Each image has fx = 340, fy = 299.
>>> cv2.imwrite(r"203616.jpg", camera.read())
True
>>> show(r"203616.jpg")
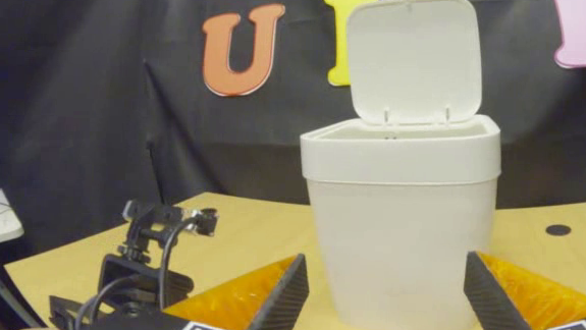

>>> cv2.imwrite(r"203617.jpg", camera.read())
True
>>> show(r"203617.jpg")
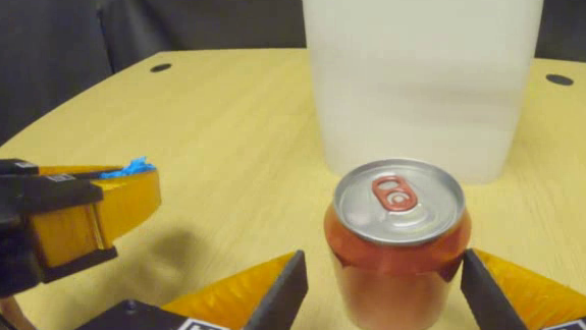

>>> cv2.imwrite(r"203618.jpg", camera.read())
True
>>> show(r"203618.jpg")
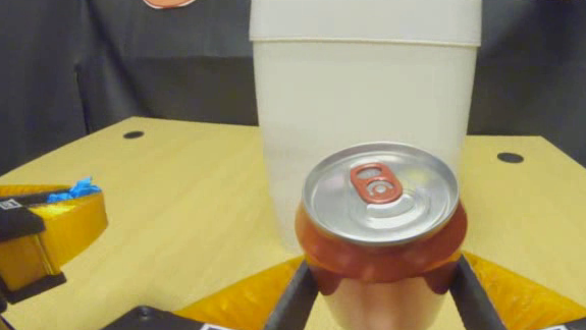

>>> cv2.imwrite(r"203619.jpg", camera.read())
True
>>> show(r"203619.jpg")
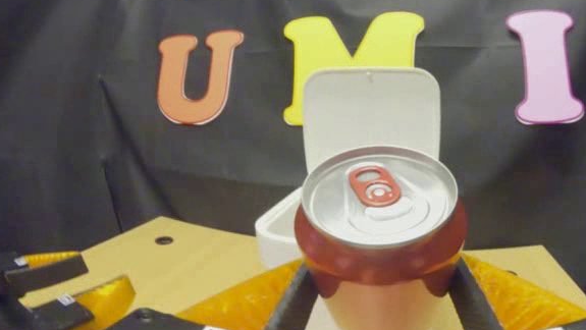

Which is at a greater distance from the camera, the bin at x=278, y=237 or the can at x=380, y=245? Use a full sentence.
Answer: When the bin at x=278, y=237 and the can at x=380, y=245 are compared by camera distance, the farther is the bin.
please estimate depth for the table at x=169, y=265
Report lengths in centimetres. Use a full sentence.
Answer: The distance from the camera to the table at x=169, y=265 is 74.7 cm.
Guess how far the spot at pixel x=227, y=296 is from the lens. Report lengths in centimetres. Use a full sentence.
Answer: The depth at the spot at pixel x=227, y=296 is 11.5 cm.
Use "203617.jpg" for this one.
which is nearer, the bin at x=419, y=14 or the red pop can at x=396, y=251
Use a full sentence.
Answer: In the comparison between the bin at x=419, y=14 and the red pop can at x=396, y=251, the closer to the camera is the red pop can.
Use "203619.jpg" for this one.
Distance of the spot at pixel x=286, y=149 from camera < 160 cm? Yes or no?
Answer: yes
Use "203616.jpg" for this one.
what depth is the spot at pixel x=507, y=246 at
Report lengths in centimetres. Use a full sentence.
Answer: The spot at pixel x=507, y=246 is at a depth of 49.7 cm.
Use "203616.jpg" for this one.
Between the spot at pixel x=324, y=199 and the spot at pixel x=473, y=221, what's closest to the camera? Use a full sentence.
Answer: Of the spot at pixel x=324, y=199 and the spot at pixel x=473, y=221, nearest the camera position is the spot at pixel x=473, y=221.
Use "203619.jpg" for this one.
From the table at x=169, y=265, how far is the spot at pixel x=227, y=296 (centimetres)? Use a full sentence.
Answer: As the crow flies, the table at x=169, y=265 to the spot at pixel x=227, y=296 is 73.7 cm.
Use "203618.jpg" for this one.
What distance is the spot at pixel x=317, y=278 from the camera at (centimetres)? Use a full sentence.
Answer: The spot at pixel x=317, y=278 lies at roughly 12.8 cm from the camera.
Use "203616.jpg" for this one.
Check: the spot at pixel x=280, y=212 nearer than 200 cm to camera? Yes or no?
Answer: yes
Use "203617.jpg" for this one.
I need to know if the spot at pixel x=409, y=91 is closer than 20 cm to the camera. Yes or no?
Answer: no
